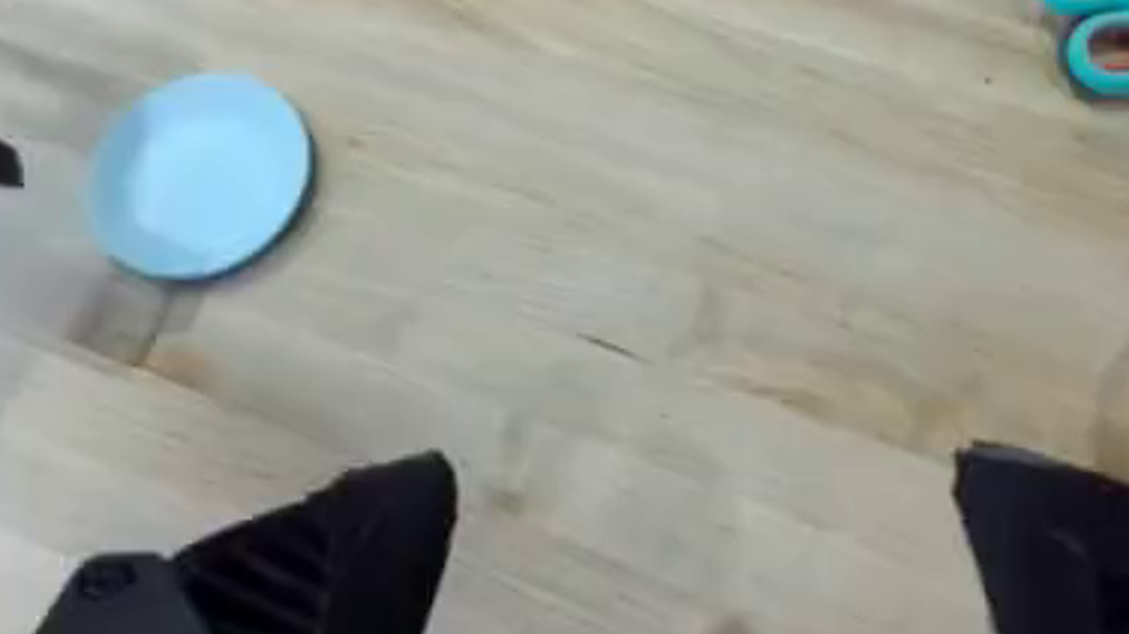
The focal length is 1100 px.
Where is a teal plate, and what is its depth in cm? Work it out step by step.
Pixel: (199, 169)
Edge pixels: (91, 177), (310, 177)
Size in pixels = 310 - 91 = 219 px
Physical size: about 11.5 cm
Distance from the camera = focal length * physical size / size in pixels = 1100 * 11.5 / 219 = 57.8 cm
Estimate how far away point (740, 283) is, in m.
0.52
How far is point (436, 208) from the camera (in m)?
0.54
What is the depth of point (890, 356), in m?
0.50
